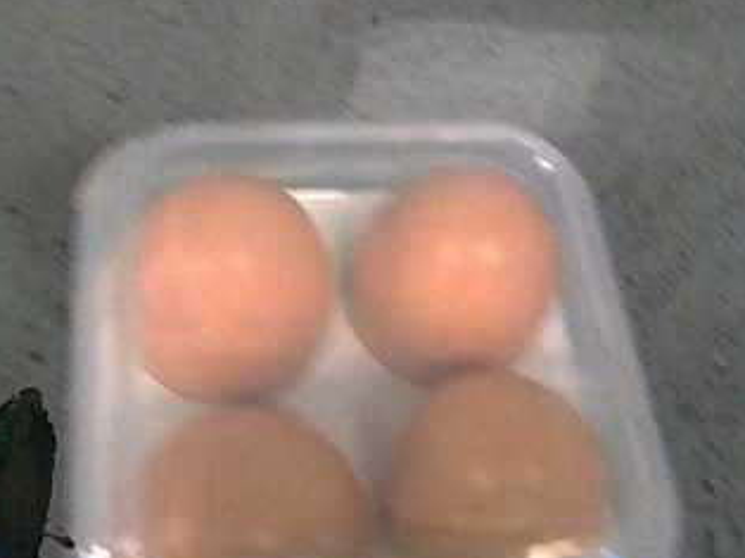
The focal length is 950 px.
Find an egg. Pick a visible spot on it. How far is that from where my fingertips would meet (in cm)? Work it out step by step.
Where the fingertips would meet: pixel (435, 428), depth ≈ 10.2 cm
Egg: pixel (456, 262), depth ≈ 17.3 cm
Ahead = object depth - fingertip depth = 17.3 - 10.2 = 7.1 cm
Right of the fingertips ≈ 1.0 cm
Down from the fingertips ≈ -1.5 cm
Straight-line distance = √(ahead² + right² + down²) = √(7.1² + 1.0² + (-1.5)²) = 7.3 cm
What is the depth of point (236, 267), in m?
0.162
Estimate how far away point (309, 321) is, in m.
0.168
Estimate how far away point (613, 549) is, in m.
0.168
